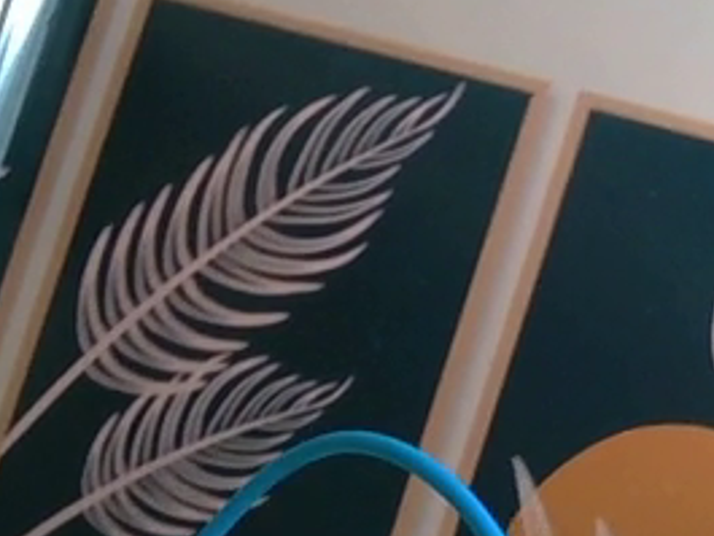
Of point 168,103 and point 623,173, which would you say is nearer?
point 623,173

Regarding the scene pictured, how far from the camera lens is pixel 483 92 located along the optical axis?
75.8 cm

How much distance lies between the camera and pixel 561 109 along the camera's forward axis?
29.02 inches

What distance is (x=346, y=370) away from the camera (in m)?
0.760

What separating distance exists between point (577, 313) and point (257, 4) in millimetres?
335

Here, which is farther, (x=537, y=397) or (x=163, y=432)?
(x=163, y=432)

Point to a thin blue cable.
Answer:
[354, 443]

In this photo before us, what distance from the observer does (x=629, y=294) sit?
70.1 cm

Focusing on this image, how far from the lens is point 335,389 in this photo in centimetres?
76.0

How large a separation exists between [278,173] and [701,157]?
0.993 ft

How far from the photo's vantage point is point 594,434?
69.4 centimetres

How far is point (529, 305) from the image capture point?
723 millimetres

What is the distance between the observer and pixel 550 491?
0.698 m

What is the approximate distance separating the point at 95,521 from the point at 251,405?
0.481 feet

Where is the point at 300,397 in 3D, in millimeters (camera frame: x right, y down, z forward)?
(-38, 92, 768)

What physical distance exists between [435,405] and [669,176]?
224mm

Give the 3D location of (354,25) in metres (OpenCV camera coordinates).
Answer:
(0.001, -0.174, 0.800)

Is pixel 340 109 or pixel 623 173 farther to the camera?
pixel 340 109
